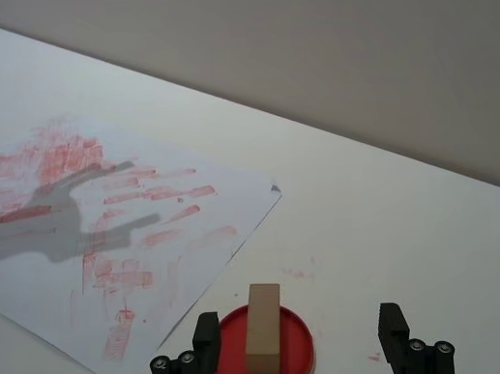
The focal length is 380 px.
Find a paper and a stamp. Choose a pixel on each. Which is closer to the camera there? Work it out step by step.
Paper: at (48, 216), depth ≈ 32.3 cm
Stamp: at (263, 330), depth ≈ 21.2 cm
Compare the depths: 21.2 < 32.3
Closer: stamp
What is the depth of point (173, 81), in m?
0.500
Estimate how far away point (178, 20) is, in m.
0.437
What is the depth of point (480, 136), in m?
0.340
